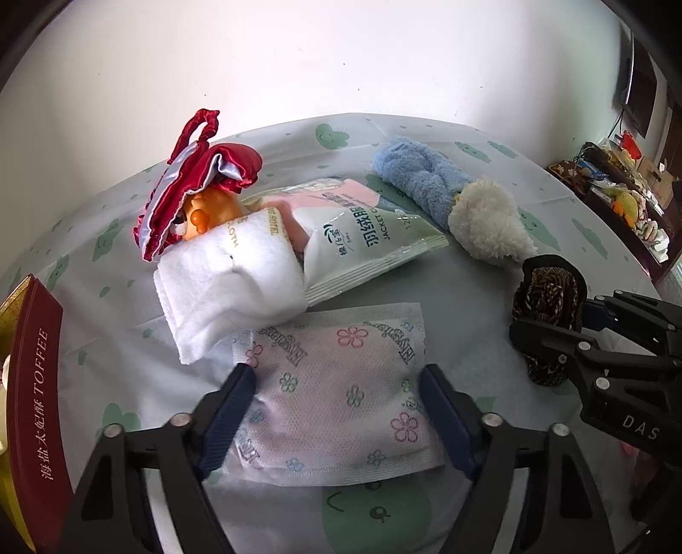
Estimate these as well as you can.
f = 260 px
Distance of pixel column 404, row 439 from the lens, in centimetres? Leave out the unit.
8.8
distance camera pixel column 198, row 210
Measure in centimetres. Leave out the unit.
12.8
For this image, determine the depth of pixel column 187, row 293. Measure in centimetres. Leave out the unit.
12.1
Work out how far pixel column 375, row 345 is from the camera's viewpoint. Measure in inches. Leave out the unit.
4.5
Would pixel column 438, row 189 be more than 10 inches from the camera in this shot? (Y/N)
N
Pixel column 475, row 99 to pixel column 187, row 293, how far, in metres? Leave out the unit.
0.590
